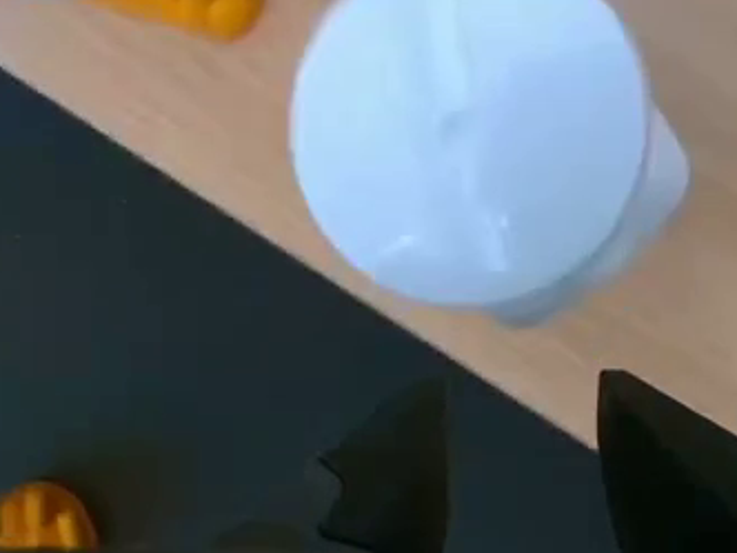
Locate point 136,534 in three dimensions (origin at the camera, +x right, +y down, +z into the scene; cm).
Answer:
(-8.0, 9.0, 25.9)

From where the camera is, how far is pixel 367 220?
0.082 m

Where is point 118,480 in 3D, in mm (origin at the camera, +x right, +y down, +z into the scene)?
(-85, 71, 258)

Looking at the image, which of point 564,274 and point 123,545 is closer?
point 564,274

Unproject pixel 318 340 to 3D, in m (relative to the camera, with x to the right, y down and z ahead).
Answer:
(-0.015, 0.020, 0.228)

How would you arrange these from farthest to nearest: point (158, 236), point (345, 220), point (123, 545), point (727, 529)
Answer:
point (123, 545) > point (158, 236) > point (345, 220) > point (727, 529)

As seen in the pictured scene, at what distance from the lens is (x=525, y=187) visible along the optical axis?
0.074 m

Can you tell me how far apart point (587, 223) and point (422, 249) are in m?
0.018

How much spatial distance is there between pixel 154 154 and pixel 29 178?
0.292 feet

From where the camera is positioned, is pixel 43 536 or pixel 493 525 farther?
pixel 43 536

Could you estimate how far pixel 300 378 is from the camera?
232mm

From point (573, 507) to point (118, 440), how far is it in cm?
15.4

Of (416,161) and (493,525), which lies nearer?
(416,161)

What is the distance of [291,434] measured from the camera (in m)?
0.235

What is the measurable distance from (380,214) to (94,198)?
0.188 m

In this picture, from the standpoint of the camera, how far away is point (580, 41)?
0.070 m

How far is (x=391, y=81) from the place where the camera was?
7.7cm

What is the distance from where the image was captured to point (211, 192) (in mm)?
181

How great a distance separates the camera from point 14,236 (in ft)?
0.840

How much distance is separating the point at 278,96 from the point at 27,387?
15.6 cm

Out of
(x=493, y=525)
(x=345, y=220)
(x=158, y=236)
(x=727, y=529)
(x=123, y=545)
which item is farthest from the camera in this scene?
(x=123, y=545)

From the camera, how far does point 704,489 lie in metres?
0.064

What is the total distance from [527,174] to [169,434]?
20.4cm
